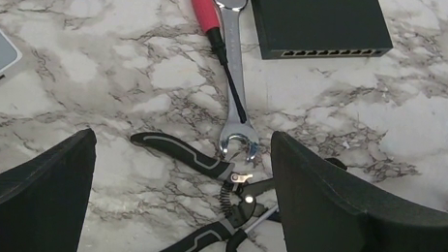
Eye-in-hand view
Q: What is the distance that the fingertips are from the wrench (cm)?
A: 32.5 cm.
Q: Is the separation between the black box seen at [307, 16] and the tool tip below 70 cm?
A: Yes.
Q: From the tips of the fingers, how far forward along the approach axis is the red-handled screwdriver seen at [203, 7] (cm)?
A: 26.7 cm.
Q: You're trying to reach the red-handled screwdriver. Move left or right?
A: Right.
